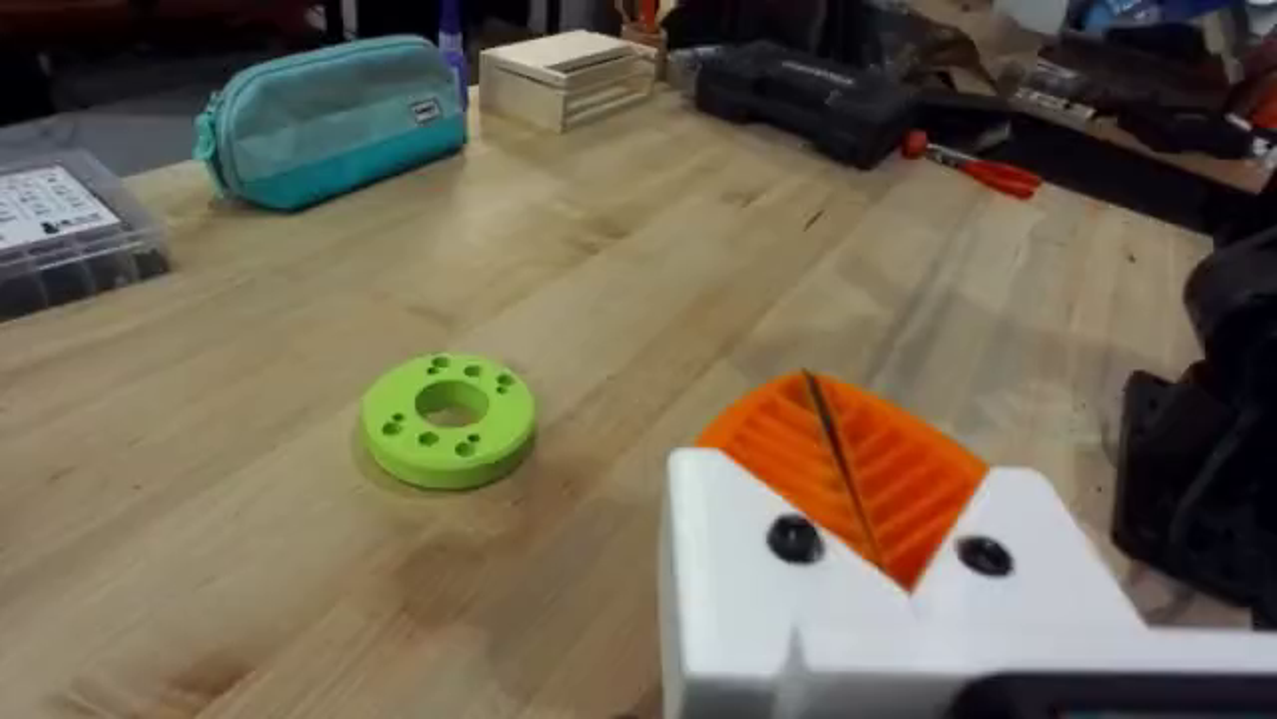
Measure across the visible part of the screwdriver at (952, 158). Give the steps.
Actual span: about 15.3 cm
Opposite edges: (905, 141), (1036, 189)
Apparent span = sqrt((1036 - 905)^2 + (189 - 141)^2) = 140 px
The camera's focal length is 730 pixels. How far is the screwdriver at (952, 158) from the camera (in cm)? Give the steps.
Distance = focal length * actual span / apparent span = 730 * 15.3 / 140 = 79.8 cm
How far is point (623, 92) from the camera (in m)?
0.843
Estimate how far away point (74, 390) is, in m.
0.378
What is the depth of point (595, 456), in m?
0.398
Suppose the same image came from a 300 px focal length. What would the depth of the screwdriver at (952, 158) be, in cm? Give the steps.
Distance = focal length * actual span / apparent span = 300 * 15.3 / 140 = 32.8 cm
